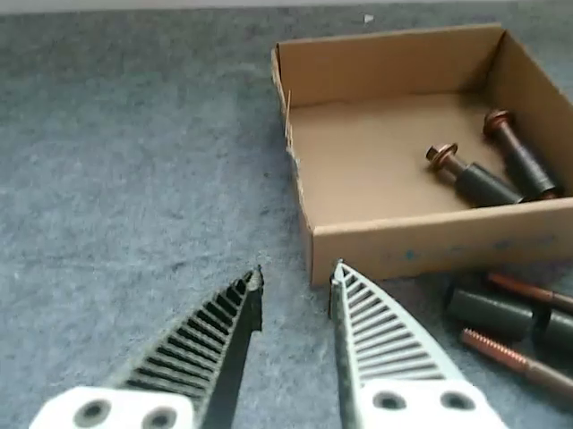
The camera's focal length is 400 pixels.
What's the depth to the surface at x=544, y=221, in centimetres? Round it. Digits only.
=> 18
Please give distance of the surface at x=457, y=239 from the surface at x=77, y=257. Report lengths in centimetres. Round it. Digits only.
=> 20
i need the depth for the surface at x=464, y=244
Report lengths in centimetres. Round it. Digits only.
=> 18
